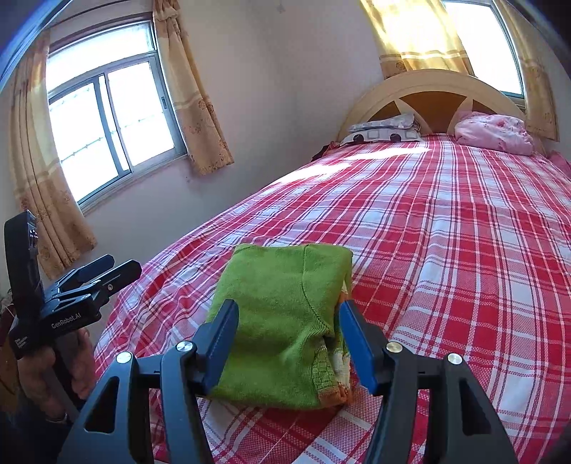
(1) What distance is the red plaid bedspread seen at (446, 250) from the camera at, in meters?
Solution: Approximately 0.309 meters.
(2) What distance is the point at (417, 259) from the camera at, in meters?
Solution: Approximately 0.319 meters.
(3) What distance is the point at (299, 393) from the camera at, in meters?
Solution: Approximately 0.176 meters.
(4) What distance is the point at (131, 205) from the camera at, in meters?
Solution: Approximately 1.177 meters.
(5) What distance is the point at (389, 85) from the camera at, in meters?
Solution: Approximately 1.255 meters.
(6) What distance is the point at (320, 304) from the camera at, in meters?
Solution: Approximately 0.241 meters.
